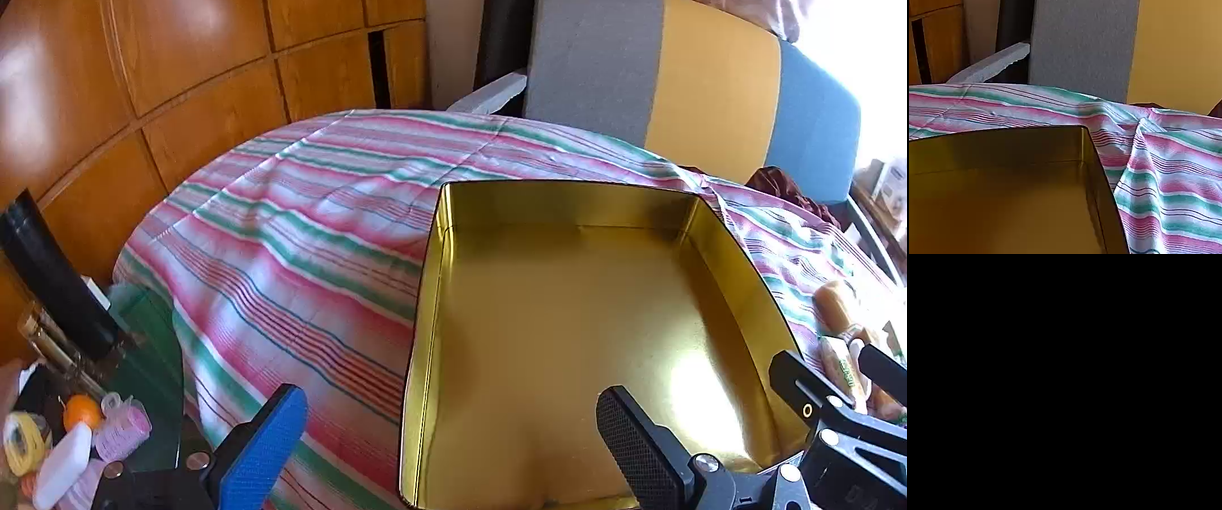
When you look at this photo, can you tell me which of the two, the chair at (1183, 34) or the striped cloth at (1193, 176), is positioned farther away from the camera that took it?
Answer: As for the chair at (1183, 34) and the striped cloth at (1193, 176), the farther away is the chair.
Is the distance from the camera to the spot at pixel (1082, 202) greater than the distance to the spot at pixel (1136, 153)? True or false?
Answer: False.
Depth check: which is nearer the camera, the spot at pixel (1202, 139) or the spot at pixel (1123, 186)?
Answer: Checking the spot at pixel (1202, 139) against the spot at pixel (1123, 186), the one with less depth is the spot at pixel (1123, 186).
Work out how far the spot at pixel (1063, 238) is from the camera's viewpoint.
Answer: The distance from the camera to the spot at pixel (1063, 238) is 24.8 centimetres.
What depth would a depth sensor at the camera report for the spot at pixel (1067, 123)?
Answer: The photo places the spot at pixel (1067, 123) at a depth of 44.4 centimetres.
